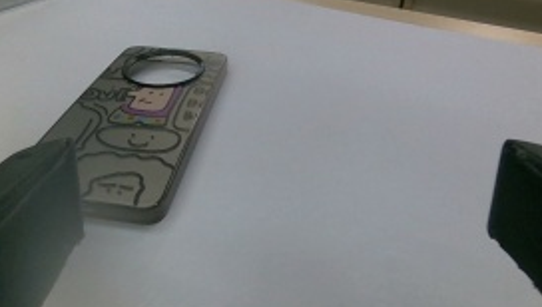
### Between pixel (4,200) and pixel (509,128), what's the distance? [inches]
around 11.1 inches

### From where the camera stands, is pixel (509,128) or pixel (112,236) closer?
pixel (112,236)

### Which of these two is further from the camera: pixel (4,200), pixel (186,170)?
pixel (186,170)

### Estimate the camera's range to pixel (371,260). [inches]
around 7.5 inches

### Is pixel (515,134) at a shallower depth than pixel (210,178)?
no

